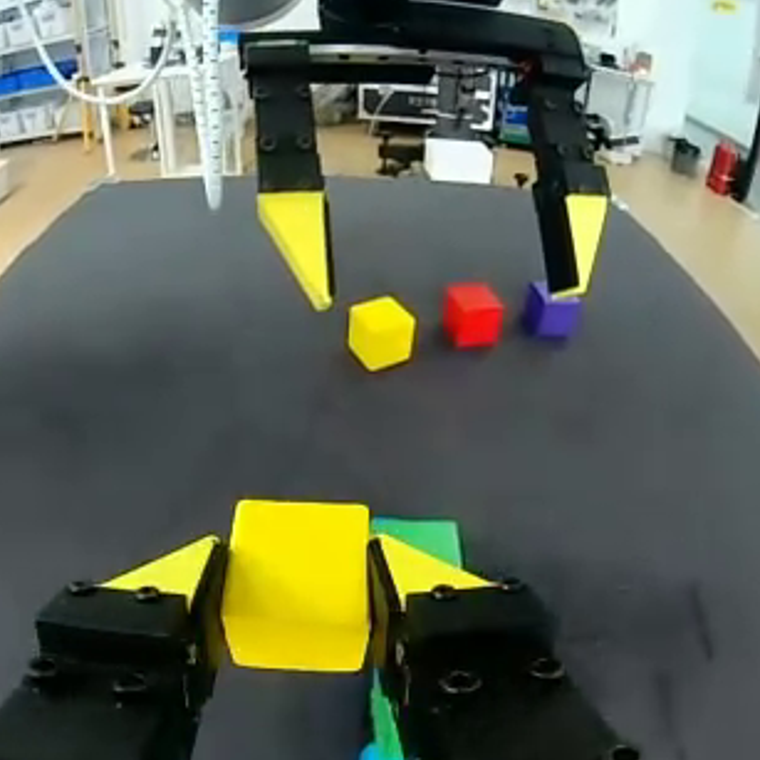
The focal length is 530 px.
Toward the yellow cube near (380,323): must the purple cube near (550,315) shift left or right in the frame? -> left
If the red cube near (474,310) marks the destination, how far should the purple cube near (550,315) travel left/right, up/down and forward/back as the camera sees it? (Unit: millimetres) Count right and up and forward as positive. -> [-63, 1, -15]
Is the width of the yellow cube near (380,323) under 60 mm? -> yep
